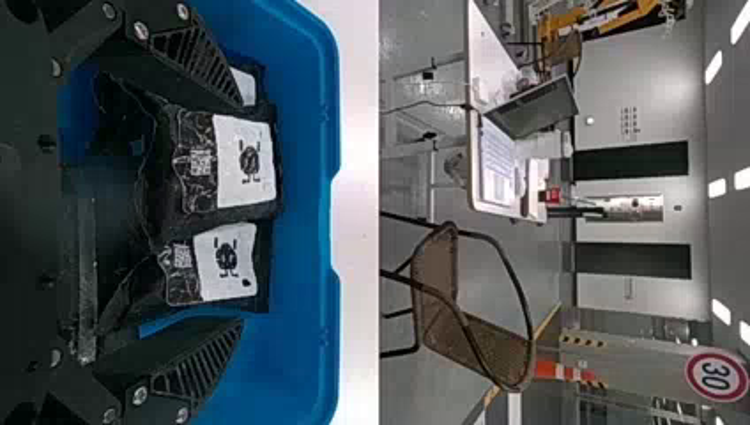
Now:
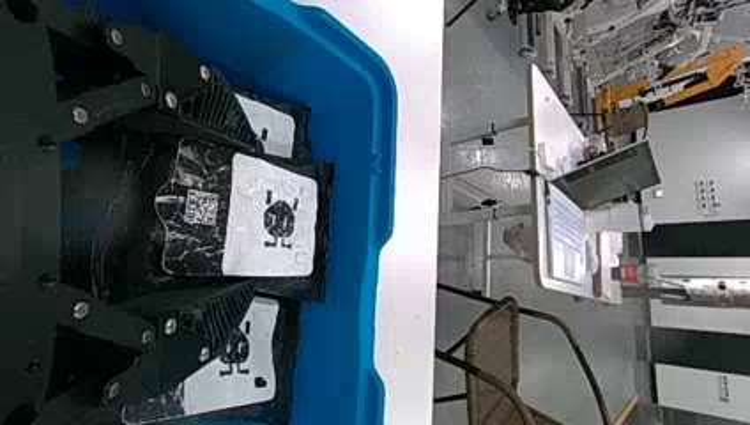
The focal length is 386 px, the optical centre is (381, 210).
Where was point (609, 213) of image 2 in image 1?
[536, 142]
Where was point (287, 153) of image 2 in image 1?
[251, 104]
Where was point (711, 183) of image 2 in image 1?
[635, 110]
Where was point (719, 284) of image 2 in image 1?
[632, 201]
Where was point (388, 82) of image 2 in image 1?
[330, 43]
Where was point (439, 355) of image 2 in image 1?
[388, 274]
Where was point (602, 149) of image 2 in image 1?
[533, 82]
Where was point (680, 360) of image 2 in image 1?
[597, 269]
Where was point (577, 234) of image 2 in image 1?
[507, 162]
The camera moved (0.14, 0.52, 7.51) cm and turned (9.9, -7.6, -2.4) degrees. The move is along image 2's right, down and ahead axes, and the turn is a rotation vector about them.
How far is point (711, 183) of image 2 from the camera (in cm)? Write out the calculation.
Same point in image 1: (635, 110)
Lens distortion: small
With the camera's turn undone = (635, 110) rotated by (-9.9, 7.6, 2.4) degrees = (710, 185)
Shift in y = 185 - 183 = 2 px, too small to triangulate
Estimated depth ≈ 774.7 cm
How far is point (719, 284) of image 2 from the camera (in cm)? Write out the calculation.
Same point in image 1: (632, 201)
Lens distortion: small
With the camera's turn undone = (632, 201) rotated by (-9.9, 7.6, 2.4) degrees = (715, 284)
Shift in x = 715 - 719 = -4 px, too small to triangulate
Estimated depth ≈ 733.4 cm
